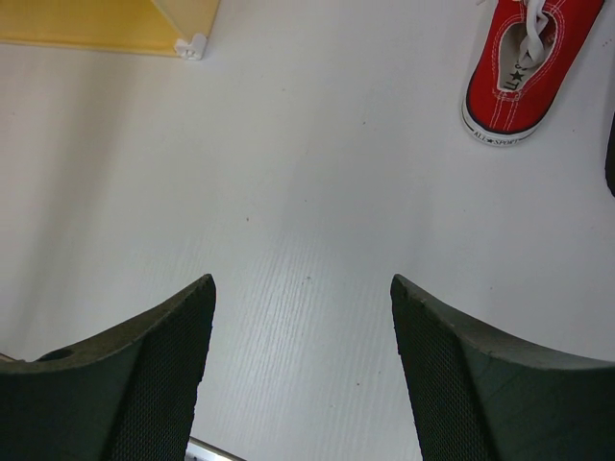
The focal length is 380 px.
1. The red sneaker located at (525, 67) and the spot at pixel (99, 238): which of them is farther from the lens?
The spot at pixel (99, 238) lies farther out.
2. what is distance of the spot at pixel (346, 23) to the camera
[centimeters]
37.6 centimeters.
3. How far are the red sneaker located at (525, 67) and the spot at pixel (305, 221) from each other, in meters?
I'd say 0.208 meters.
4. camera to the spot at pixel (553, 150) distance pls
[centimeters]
Estimated at 30.6 centimeters.
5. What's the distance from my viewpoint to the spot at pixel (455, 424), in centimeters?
About 8.5 centimeters from the camera.
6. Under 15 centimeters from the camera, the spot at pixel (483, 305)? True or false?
false
